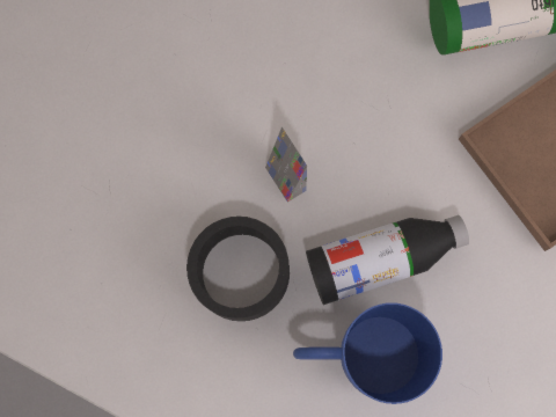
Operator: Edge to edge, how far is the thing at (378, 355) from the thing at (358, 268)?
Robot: 2.1 cm
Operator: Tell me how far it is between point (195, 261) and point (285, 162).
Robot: 12.4 cm
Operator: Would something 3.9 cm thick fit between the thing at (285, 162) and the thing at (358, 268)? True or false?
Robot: True
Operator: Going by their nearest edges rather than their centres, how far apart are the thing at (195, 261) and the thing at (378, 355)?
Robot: 4.5 cm
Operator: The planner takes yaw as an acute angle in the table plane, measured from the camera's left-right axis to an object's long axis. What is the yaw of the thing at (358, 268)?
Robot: 18 degrees
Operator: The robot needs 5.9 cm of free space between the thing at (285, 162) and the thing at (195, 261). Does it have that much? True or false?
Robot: False
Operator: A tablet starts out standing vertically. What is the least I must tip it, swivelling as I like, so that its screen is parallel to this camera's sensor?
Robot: 78 degrees
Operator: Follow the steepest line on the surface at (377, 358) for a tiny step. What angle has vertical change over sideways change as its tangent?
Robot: 0 degrees
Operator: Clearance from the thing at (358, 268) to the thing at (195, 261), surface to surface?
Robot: 1.8 cm
